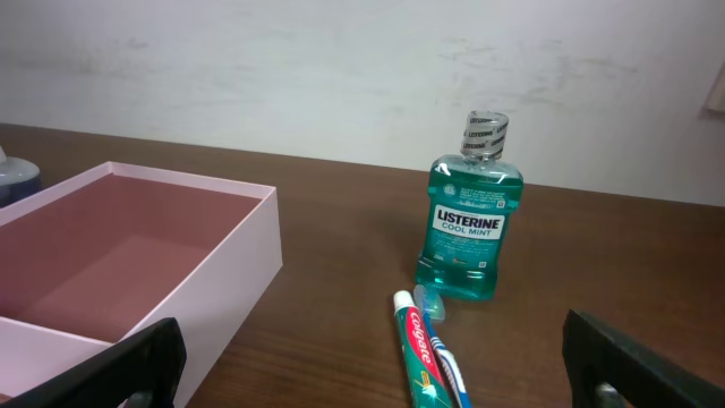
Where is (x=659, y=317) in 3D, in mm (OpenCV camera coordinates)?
(286, 110, 346)

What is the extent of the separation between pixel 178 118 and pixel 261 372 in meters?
0.555

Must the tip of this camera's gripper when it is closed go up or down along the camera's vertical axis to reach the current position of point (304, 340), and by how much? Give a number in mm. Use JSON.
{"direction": "down", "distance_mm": 81}

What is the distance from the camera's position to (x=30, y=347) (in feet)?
0.721

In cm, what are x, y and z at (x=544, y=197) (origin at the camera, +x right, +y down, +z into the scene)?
(28.2, -0.7, 55.9)

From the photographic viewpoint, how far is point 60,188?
0.335 m

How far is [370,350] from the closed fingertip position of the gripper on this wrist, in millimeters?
225

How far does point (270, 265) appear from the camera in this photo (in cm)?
35.8

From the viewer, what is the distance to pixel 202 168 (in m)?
0.608

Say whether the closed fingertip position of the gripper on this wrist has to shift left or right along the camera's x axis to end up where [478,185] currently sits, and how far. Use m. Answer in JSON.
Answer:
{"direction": "right", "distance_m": 0.097}

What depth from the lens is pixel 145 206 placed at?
1.302 ft

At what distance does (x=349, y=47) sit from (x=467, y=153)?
0.337 meters

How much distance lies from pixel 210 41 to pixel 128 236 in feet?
1.157

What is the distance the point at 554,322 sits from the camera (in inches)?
13.23

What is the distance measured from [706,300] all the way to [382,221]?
34.8 centimetres

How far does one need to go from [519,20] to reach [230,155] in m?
0.504

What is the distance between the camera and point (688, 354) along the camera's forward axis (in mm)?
309

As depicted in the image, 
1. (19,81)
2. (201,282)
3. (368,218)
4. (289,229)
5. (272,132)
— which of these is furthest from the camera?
(19,81)

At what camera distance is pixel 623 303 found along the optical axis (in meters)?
0.361

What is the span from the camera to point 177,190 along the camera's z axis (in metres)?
0.375

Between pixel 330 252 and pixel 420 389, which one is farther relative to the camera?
pixel 330 252

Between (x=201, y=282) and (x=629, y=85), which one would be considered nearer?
(x=201, y=282)

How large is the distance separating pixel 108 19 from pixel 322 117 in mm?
399

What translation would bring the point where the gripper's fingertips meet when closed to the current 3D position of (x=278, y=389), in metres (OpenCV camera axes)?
(-0.059, 0.102, 0.174)

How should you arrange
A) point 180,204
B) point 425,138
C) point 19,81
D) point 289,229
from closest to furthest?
point 180,204 → point 289,229 → point 425,138 → point 19,81

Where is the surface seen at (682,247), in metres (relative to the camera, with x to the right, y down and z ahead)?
(0.403, 0.056, 0.454)
